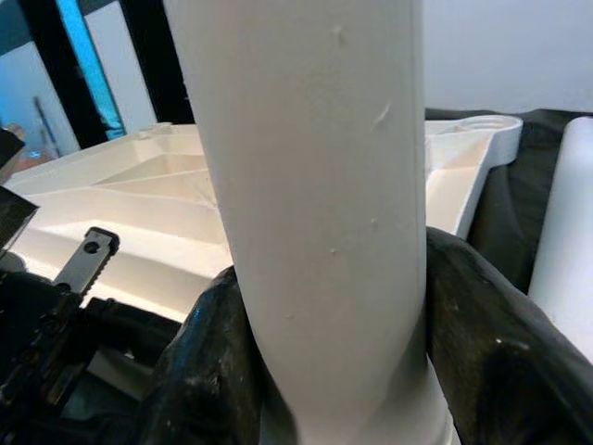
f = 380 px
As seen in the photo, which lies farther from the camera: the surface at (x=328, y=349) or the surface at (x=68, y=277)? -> The surface at (x=68, y=277)
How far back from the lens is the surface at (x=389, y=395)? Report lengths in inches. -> 2.8 inches
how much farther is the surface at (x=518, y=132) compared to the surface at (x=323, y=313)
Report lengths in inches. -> 14.4 inches
